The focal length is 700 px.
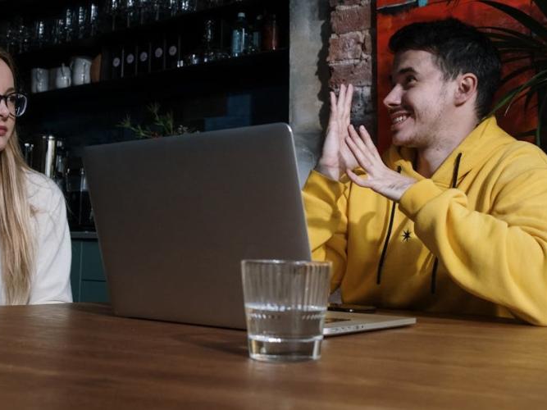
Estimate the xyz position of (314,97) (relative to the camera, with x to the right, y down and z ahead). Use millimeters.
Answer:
(170, -443, 2896)

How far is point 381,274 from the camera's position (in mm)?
1759

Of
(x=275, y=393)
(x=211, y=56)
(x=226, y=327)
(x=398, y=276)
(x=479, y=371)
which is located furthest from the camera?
(x=211, y=56)

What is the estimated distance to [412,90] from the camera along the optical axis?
1.93 metres

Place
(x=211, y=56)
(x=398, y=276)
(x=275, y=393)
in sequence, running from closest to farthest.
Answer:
1. (x=275, y=393)
2. (x=398, y=276)
3. (x=211, y=56)

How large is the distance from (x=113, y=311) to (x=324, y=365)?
0.57 m

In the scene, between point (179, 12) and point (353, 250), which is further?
point (179, 12)

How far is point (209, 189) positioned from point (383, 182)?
0.70m

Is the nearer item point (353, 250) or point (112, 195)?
point (112, 195)

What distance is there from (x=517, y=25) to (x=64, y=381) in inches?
82.0

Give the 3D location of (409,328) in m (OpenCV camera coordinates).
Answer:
(0.20, 0.18, 1.03)

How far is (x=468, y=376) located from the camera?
63cm

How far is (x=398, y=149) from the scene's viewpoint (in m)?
2.01

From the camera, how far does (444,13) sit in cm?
244

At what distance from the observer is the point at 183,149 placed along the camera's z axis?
92 cm

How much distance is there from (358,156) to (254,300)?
0.97m

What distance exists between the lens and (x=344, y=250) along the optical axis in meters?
1.89

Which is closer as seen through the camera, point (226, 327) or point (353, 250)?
point (226, 327)

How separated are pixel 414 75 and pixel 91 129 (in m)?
2.84

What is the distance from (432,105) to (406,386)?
1.43m

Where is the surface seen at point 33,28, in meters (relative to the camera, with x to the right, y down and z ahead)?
(-1.52, -1.12, 4.39)

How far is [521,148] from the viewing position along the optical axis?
5.44 feet

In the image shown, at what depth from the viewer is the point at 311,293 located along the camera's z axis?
25.9 inches
